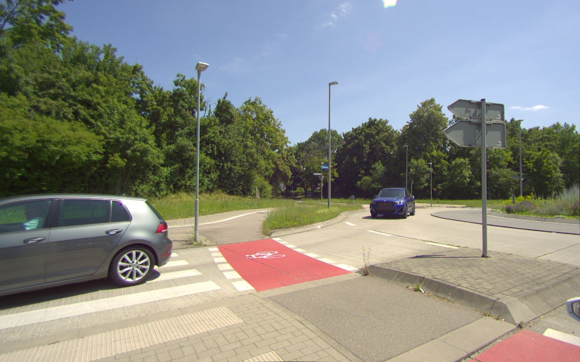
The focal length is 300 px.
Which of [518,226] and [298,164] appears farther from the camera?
[298,164]

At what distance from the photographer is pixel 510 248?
7.06 m

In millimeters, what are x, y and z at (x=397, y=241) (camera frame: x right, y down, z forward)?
(2942, 1586, 8349)

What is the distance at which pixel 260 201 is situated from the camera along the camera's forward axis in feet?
85.7

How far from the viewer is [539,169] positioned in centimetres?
5127

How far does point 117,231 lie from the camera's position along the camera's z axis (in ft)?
14.9

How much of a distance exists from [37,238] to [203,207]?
1555 centimetres

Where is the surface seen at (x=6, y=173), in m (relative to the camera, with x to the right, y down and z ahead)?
(-13.09, -0.44, 13.63)

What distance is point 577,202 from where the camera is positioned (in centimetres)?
1266

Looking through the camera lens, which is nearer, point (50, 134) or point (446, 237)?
point (446, 237)

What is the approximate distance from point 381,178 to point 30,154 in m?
51.5

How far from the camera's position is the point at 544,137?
192ft

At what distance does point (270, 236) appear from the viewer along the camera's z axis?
1001cm

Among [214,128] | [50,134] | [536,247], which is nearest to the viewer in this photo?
[536,247]

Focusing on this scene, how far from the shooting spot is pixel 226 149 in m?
25.7

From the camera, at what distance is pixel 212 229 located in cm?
1085

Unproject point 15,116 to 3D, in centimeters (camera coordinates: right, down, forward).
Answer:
(-1251, -291, 1344)

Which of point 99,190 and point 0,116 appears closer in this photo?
point 0,116

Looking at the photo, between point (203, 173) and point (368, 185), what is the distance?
127ft

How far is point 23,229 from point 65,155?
12.7 m

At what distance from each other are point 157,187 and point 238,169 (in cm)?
897

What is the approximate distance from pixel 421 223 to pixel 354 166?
51183 millimetres

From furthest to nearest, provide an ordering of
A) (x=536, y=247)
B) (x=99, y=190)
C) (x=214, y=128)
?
(x=214, y=128), (x=99, y=190), (x=536, y=247)
